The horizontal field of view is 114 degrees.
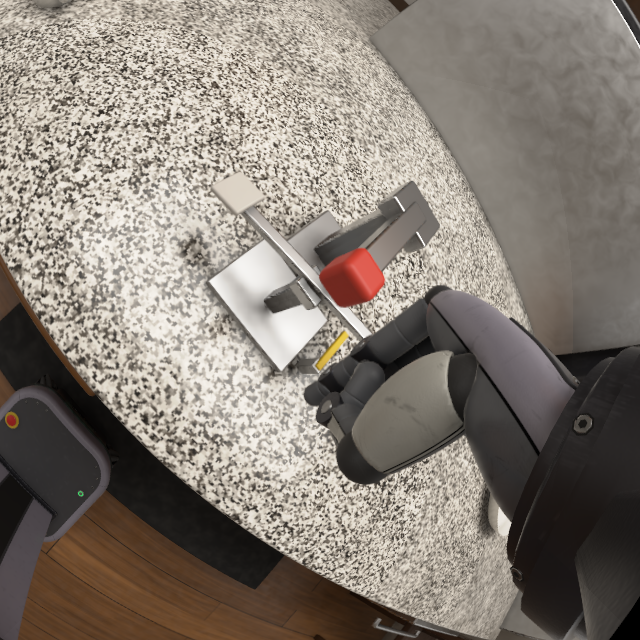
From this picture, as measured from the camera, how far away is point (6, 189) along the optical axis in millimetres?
227

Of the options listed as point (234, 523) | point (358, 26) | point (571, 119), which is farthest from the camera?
point (234, 523)

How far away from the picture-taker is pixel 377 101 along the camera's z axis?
67.8 cm

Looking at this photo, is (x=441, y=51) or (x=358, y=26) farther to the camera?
(x=358, y=26)

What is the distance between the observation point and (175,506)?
1.031 meters

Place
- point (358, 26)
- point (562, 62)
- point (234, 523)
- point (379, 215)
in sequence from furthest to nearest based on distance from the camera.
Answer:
point (234, 523) → point (358, 26) → point (562, 62) → point (379, 215)

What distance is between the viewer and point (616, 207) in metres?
0.617

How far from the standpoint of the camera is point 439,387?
0.242ft

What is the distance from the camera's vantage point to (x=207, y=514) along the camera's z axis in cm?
109.9

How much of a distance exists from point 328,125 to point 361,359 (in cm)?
57.8

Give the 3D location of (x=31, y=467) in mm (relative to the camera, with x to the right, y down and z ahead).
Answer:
(-832, 425, 593)

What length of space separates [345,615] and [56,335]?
7.163 ft

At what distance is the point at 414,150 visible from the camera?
731 mm

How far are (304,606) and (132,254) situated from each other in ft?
6.209

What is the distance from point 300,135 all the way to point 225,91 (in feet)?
0.509

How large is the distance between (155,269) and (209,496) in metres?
0.280

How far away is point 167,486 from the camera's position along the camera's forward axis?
1.032 m

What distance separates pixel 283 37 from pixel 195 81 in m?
0.306

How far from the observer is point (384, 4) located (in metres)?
0.944

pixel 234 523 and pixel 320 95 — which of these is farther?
pixel 234 523

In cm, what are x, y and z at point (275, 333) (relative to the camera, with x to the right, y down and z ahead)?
(-5.7, 1.7, 41.2)

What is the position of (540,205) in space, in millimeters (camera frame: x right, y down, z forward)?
(681, -353, 790)
